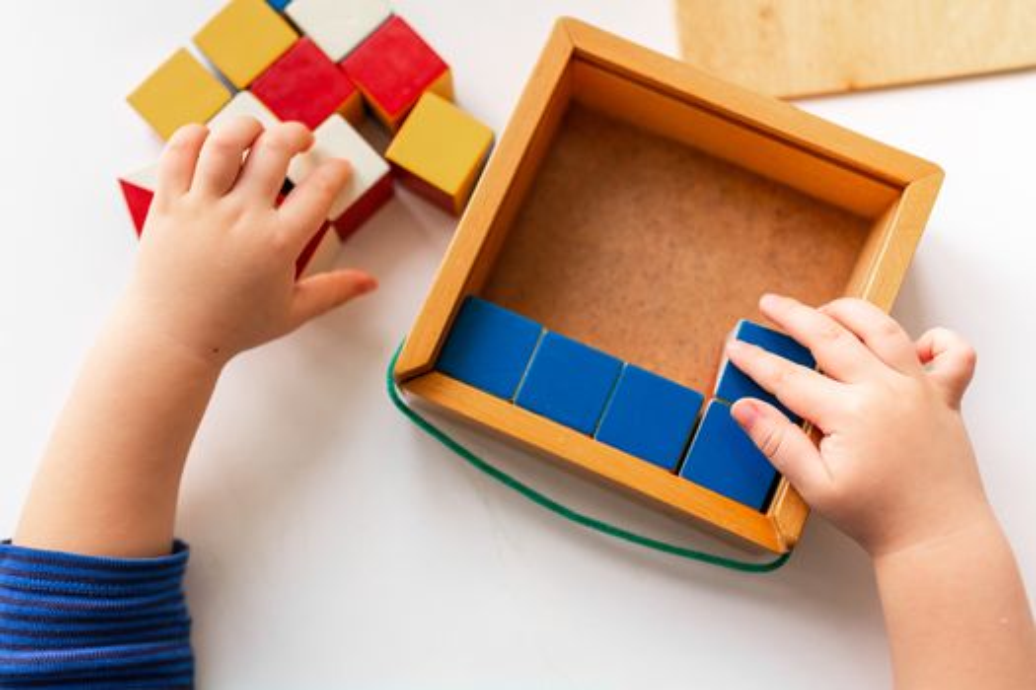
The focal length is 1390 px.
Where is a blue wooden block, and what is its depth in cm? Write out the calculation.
Position in the image: (650, 416)
Edges: (612, 399), (689, 436)
Apparent span = √((689 - 612)² + (436 - 399)²) = 85 px
Actual span ≈ 2.9 cm
Depth = focal length · actual span / apparent span = 1390 · 2.9 / 85 = 47.4 cm
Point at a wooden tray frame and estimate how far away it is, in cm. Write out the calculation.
Position in the image: (711, 133)
Edges: (443, 409), (814, 117)
Apparent span = √((814 - 443)² + (409 - 117)²) = 472 px
Actual span ≈ 15.9 cm
Depth = focal length · actual span / apparent span = 1390 · 15.9 / 472 = 46.8 cm
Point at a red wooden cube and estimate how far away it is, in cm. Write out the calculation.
Position in the image: (397, 71)
Edges: (352, 52), (452, 97)
Apparent span = √((452 - 352)² + (97 - 52)²) = 110 px
Actual span ≈ 4.0 cm
Depth = focal length · actual span / apparent span = 1390 · 4.0 / 110 = 50.5 cm
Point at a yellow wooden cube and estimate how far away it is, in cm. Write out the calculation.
Position in the image: (441, 152)
Edges: (429, 93), (452, 211)
Apparent span = √((452 - 429)² + (211 - 93)²) = 120 px
Actual span ≈ 4.3 cm
Depth = focal length · actual span / apparent span = 1390 · 4.3 / 120 = 49.8 cm
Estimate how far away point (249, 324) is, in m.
0.478
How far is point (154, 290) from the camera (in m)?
0.470
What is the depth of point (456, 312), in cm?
47.3
